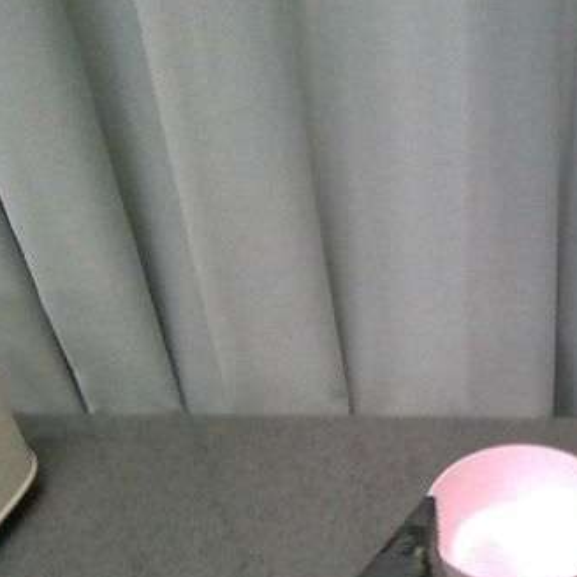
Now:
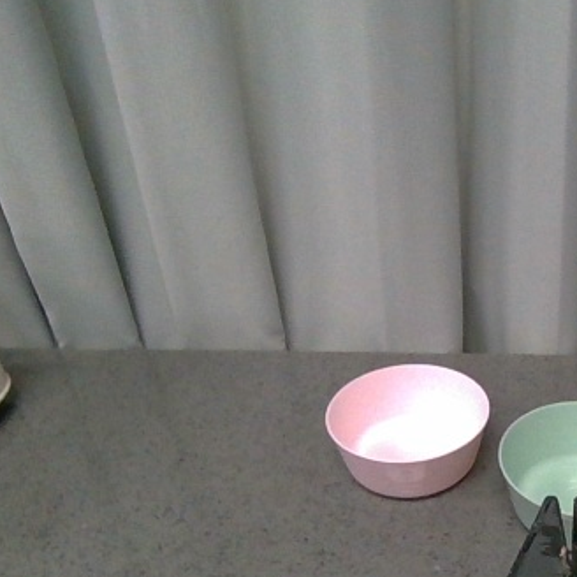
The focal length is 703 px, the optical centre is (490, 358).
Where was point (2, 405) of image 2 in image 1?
[27, 494]
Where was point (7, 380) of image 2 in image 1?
[33, 463]
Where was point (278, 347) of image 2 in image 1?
[341, 411]
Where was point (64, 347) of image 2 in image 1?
[95, 413]
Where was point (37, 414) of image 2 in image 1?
[68, 500]
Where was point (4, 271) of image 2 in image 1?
[26, 328]
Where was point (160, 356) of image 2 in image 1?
[206, 423]
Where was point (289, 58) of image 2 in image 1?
[367, 81]
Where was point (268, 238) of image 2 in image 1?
[331, 287]
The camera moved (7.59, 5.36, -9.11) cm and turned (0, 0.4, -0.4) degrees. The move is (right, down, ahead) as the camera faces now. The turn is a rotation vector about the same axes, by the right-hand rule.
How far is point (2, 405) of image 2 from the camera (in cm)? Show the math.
Same point in image 1: (27, 494)
Lens distortion: too large to triangulate
Estimated depth ≈ 60.4 cm
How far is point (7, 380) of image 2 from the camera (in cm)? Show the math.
Same point in image 1: (33, 463)
Lens distortion: small
With the camera's turn undone = (33, 463) rotated by (0, -0.4, 0.4) degrees = (25, 460)
Parallax in y = 460 - 380 = 80 px
Pixels from centre = 460 - 358 = 102 px
Depth = (focal length · move down - pixels from centre · move ahead) / parallax = (703 · 5.36 - 102 · (-9.11)) / 80 = (3768.08 - (-929.22)) / 80 = 4697.3 / 80 = 58.7 cm
